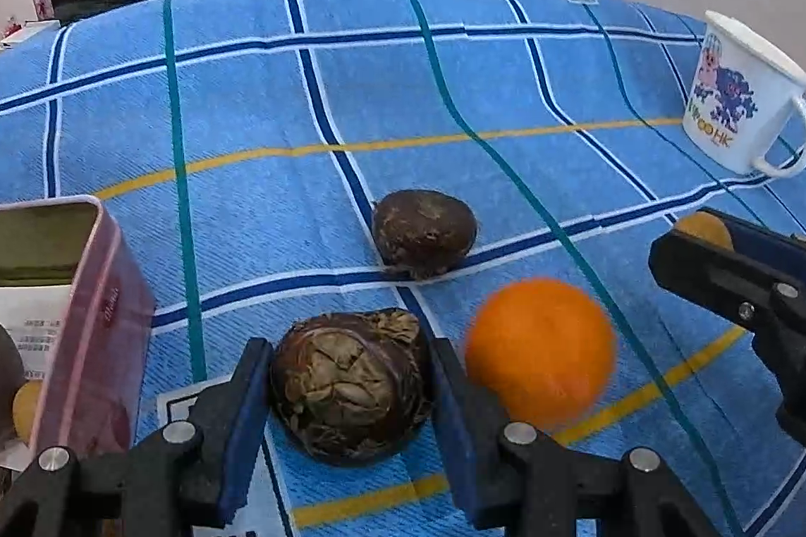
Which way the open pink tin seen at 108,289 moves to reach the dark round fruit seen at 424,232, left or right in the image: right.
the brown wrinkled fruit seen at 348,409 is the destination; in depth from the camera, the dark round fruit seen at 424,232 goes closer
Considering only the image's vertical axis, the way the brown wrinkled fruit seen at 348,409 lies from the open pink tin seen at 108,289 is down.
With the open pink tin seen at 108,289 as the reference, the brown wrinkled fruit seen at 348,409 lies to the right in the picture.
Considering only the image's vertical axis, the way the dark round fruit seen at 424,232 lies from the brown wrinkled fruit seen at 348,409 is up.
